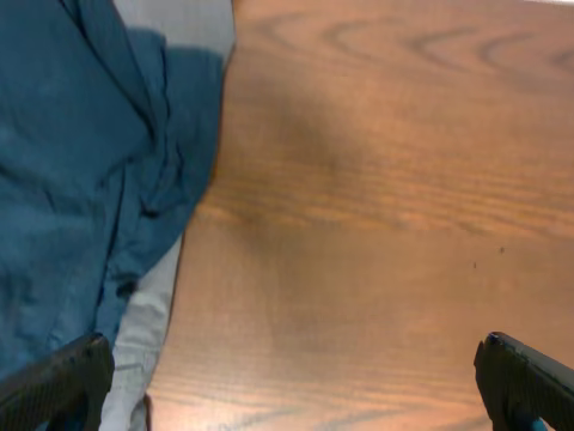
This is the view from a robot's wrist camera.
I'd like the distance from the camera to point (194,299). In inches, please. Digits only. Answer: 15.3
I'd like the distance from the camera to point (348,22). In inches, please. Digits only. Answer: 19.6
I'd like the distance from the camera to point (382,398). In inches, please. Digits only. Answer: 14.7
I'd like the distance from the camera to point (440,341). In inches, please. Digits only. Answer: 15.4
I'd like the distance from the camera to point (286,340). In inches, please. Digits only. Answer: 15.1
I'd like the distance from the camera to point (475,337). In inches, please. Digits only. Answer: 15.6
